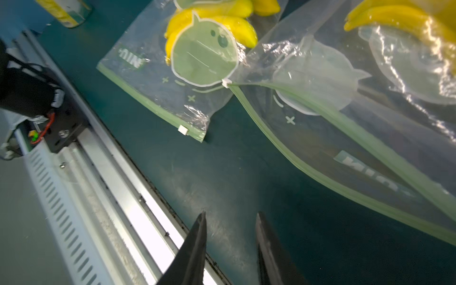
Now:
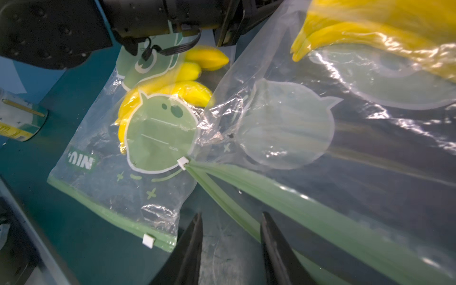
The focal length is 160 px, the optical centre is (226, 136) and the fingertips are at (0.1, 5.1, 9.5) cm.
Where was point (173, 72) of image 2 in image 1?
[228, 3]
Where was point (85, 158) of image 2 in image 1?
[135, 57]
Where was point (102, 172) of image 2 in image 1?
[148, 73]
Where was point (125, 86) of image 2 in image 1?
[177, 3]
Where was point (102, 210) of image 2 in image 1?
[146, 101]
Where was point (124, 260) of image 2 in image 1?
[160, 139]
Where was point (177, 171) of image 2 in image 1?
[213, 89]
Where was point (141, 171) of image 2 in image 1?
[185, 80]
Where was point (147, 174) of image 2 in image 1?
[189, 83]
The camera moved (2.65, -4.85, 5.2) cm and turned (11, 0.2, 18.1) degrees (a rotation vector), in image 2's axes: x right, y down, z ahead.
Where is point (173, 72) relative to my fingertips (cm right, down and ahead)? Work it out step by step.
Same point in image 1: (228, 3)
Lens distortion: small, but non-square pixels can throw off triangulation
Estimated depth ≈ 21.5 cm
Right of the camera ≈ -7.2 cm
Down from the camera ≈ -8.1 cm
From the fingertips = (right, down, depth) − fingertips = (-7.2, -8.1, 21.5) − (0.1, 5.1, 9.5) = (-7.3, -13.2, 12.0) cm
Between the fingers? no
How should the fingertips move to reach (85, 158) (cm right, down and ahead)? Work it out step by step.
Same point in image 1: (135, 57)
Lens distortion: small
With the camera's turn undone = (135, 57) rotated by (-11, -0.2, -18.1) degrees = (125, 121)
Disparity in x = 125 − 85 = 40 px
Pixels from centre = 125 − 226 = -101 px
Depth = (focal length × move right − pixels from centre × move ahead) / disparity = (160 × 2.65 − (-101) × 5.2) / 40 = (424 − (-525.2)) / 40 = 949.2 / 40 = 23.7 cm
Right of the camera ≈ -21.0 cm
Down from the camera ≈ 3.0 cm
From the fingertips = (right, down, depth) − fingertips = (-21.0, 3.0, 23.7) − (0.1, 5.1, 9.5) = (-21.1, -2.1, 14.2) cm
Between the fingers? no
